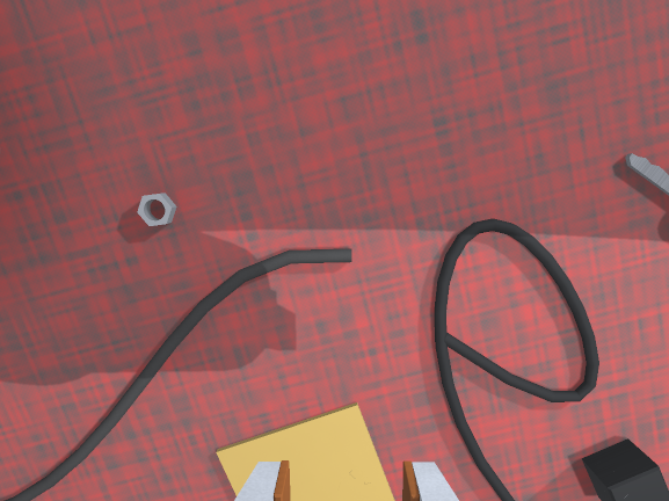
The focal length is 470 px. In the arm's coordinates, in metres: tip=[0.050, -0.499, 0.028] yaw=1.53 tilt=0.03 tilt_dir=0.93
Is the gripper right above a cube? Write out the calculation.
Cube: pixel (628, 484)
Where the gripper would land: (340, 354)
Gap right in the picture ≈ 0.125 m
Gap up in the picture ≈ -0.052 m
Picture right, in the arm's axes = (cos(yaw), sin(yaw)) = (cos(1.53), sin(1.53)) = (0.041, 0.999)
Picture up, in the arm's axes = (-sin(yaw), cos(yaw)) = (-0.999, 0.041)
Move = gap right · picture right + gap up · picture up = 0.125 · (0.041, 0.999) + (-0.052) · (-0.999, 0.041) = (0.057, 0.123) m
Target = tip + move = (0.050, -0.499) + (0.057, 0.123) = (0.107, -0.376) m
Distance to move = √(0.057² + 0.123²) = 0.136 m
Lined up (within 0.02 m)? 0.136 ≥ 0.02, so no
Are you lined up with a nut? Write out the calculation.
Nut: pixel (148, 216)
Where the gripper would land: (340, 354)
Gap right in the picture ≈ -0.082 m
Gap up in the picture ≈ 0.065 m
Picture right, in the arm's axes = (cos(yaw), sin(yaw)) = (cos(1.53), sin(1.53)) = (0.041, 0.999)
Picture up, in the arm's axes = (-sin(yaw), cos(yaw)) = (-0.999, 0.041)
Move = gap right · picture right + gap up · picture up = -0.082 · (0.041, 0.999) + 0.065 · (-0.999, 0.041) = (-0.068, -0.079) m
Target = tip + move = (0.050, -0.499) + (-0.068, -0.079) = (-0.018, -0.578) m
Distance to move = √((-0.068)² + (-0.079)²) = 0.104 m
Lined up (within 0.02 m)? 0.104 ≥ 0.02, so no
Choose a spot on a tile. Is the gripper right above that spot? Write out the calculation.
Tile: pixel (324, 481)
Where the gripper would land: (340, 354)
Gap right in the picture ≈ -0.009 m
Gap up in the picture ≈ -0.065 m
Picture right, in the arm's axes = (cos(yaw), sin(yaw)) = (cos(1.53), sin(1.53)) = (0.041, 0.999)
Picture up, in the arm's axes = (-sin(yaw), cos(yaw)) = (-0.999, 0.041)
Move = gap right · picture right + gap up · picture up = -0.009 · (0.041, 0.999) + (-0.065) · (-0.999, 0.041) = (0.065, -0.012) m
Target = tip + move = (0.050, -0.499) + (0.065, -0.012) = (0.115, -0.511) m
Distance to move = √(0.065² + (-0.012)²) = 0.066 m
Lined up (within 0.02 m)? 0.066 ≥ 0.02, so no
